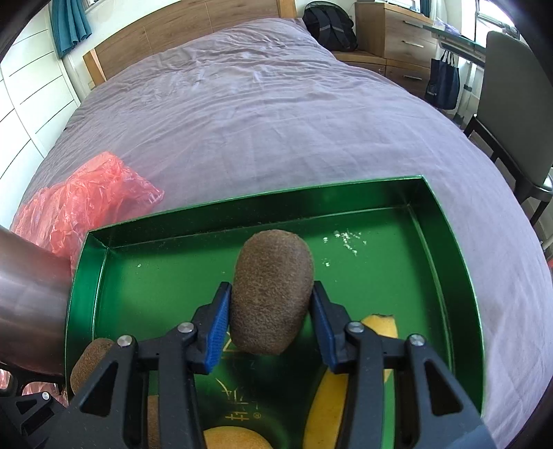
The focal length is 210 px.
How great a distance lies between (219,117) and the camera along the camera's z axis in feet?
0.882

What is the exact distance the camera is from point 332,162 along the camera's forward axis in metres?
0.179

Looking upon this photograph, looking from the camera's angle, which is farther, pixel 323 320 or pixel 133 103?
pixel 133 103

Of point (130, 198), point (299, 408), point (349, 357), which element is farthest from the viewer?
point (130, 198)

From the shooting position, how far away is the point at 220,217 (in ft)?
0.499

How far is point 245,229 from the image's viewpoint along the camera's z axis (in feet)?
0.525

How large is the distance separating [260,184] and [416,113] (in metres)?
0.290

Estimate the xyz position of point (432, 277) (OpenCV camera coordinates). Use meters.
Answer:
(0.114, 0.032, 0.115)

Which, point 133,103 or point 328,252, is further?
point 133,103

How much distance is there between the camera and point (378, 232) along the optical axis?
141mm

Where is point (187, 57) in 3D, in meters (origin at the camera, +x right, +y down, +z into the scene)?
(-0.390, -0.829, 0.699)

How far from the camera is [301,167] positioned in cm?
18.0

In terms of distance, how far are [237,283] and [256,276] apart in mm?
11

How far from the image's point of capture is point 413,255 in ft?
0.415

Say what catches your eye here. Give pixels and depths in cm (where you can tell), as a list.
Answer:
- red plastic bag [80, 204]
- purple bedsheet [277, 114]: 25.0 cm
- kiwi [273, 294]: 9.9 cm
- tray [380, 221]: 14.5 cm
- chair [515, 104]

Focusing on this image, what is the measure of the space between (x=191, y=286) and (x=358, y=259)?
0.118 meters

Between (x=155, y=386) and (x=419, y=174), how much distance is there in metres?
0.279

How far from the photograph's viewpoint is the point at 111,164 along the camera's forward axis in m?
0.172
